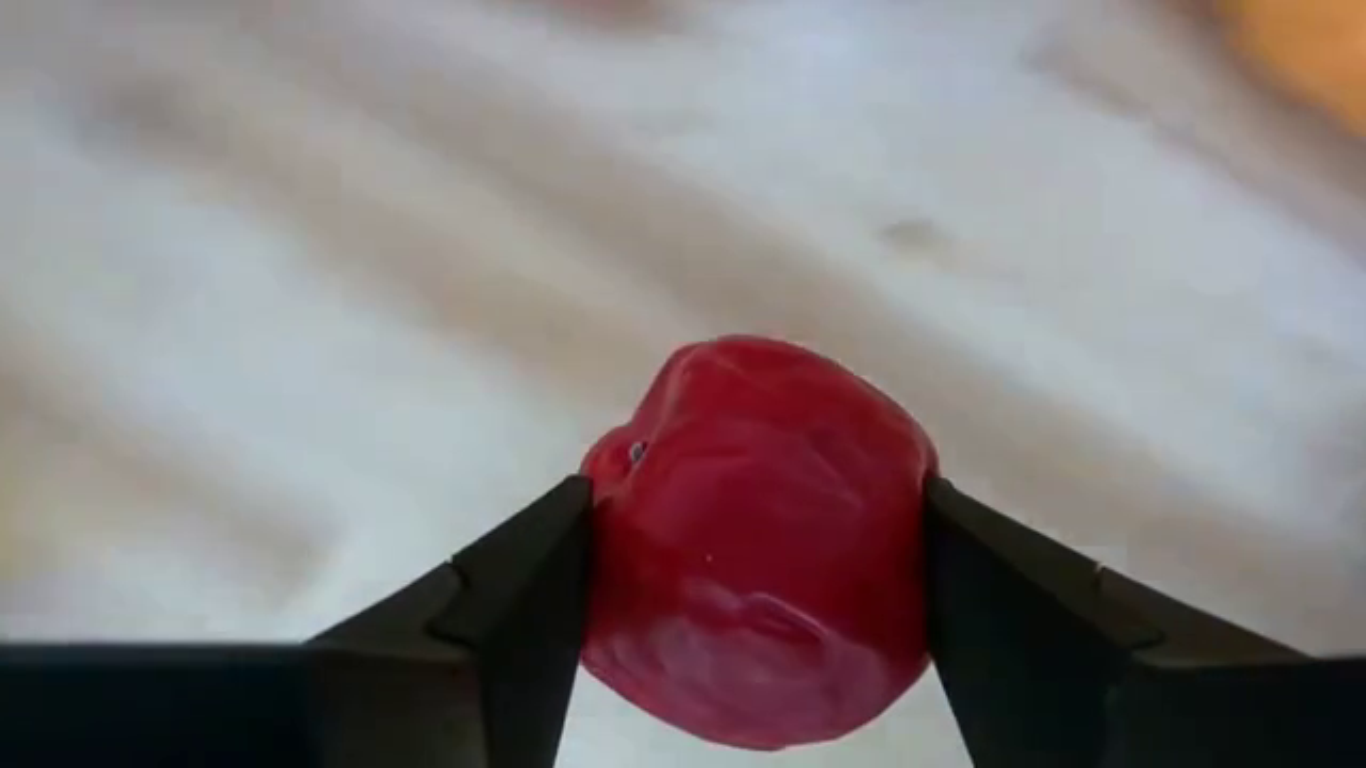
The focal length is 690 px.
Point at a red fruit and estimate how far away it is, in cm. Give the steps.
Location: (765, 466)
Opposite edges: (596, 542), (920, 542)
Apparent size = 920 − 596 = 324 px
Physical size ≈ 4.4 cm
Distance = focal length × physical size ÷ apparent size = 690 × 4.4 ÷ 324 = 9.4 cm
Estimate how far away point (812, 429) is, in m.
0.093
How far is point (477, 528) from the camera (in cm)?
23.9
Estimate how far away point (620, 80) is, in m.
0.194
